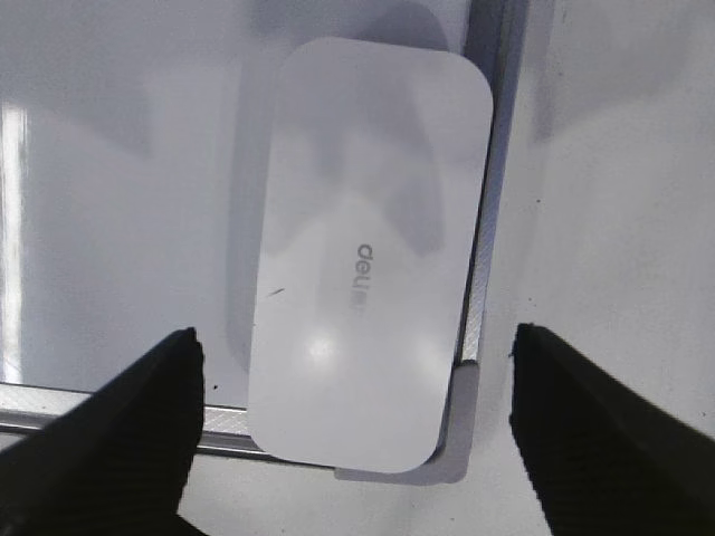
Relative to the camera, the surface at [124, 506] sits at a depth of 8.3 cm.
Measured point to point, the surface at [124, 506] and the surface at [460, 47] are 16.4 cm apart.
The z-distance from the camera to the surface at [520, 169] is 19.8 cm.
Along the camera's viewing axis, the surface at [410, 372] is 17.2 cm out.
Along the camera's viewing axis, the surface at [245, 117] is 19.5 cm out.
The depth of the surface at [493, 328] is 21.1 cm.
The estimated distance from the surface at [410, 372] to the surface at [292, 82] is 9.6 cm.
